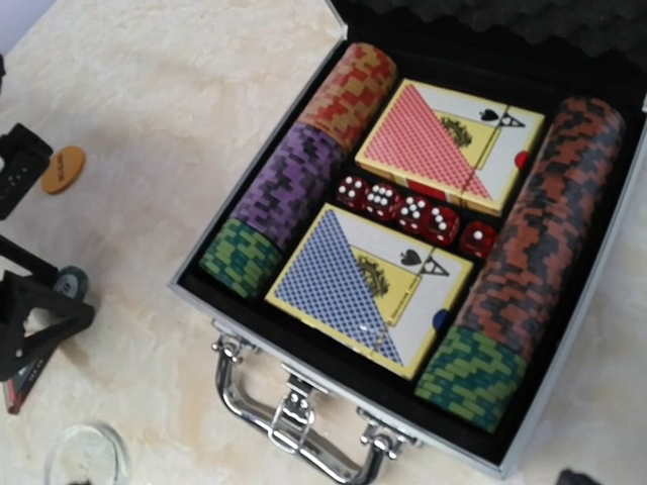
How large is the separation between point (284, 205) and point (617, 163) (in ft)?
0.576

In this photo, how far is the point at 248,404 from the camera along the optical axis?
271mm

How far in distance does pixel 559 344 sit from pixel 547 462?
0.190ft

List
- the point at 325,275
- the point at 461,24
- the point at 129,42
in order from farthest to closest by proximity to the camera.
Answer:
the point at 129,42 > the point at 461,24 > the point at 325,275

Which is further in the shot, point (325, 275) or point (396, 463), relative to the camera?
point (325, 275)

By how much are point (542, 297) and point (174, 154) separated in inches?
11.31

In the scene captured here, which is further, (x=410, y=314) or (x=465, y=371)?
(x=410, y=314)

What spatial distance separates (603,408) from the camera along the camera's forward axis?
0.218m

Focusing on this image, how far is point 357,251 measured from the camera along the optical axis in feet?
0.883

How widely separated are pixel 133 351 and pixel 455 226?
0.213m

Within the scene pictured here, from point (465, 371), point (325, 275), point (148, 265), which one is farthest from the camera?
point (148, 265)

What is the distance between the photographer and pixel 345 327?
25.2cm

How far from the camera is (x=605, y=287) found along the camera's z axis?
9.54 inches

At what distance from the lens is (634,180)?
22.8 cm

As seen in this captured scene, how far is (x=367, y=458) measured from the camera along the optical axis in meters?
0.223

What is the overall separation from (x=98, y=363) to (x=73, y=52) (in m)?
0.378

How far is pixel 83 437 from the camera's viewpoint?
29.9 cm

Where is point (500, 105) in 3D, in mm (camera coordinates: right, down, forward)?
(103, -78, 278)

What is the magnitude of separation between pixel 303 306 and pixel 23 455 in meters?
0.229

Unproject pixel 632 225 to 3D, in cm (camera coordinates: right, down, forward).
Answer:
(16.8, -0.9, 25.0)

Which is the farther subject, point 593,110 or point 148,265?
point 148,265

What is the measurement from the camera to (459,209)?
10.69 inches

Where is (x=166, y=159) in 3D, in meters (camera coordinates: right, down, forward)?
(-0.118, -0.065, 0.389)
